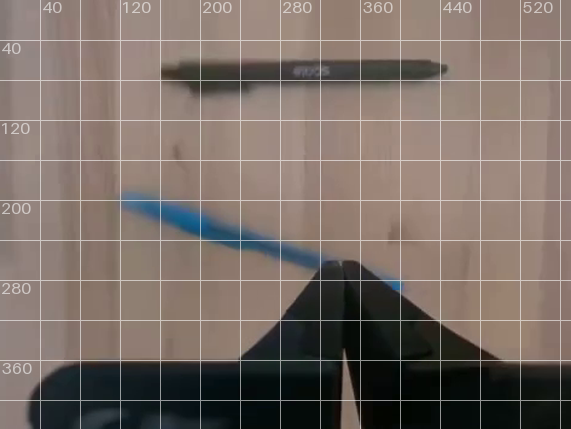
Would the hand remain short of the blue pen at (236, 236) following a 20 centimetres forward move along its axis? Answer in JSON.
{"estimate": false}
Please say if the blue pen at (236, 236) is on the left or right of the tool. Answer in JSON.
{"estimate": "left"}
